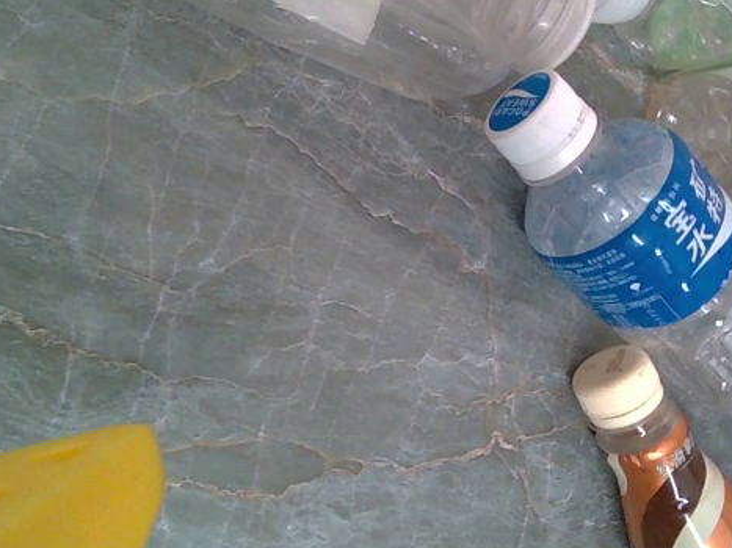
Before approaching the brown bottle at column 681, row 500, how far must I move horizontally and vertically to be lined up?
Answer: Right by 8.2 centimeters, down by 12.3 centimeters
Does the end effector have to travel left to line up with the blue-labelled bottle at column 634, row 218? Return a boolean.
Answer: False
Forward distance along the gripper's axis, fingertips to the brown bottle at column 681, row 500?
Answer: 9.0 centimeters
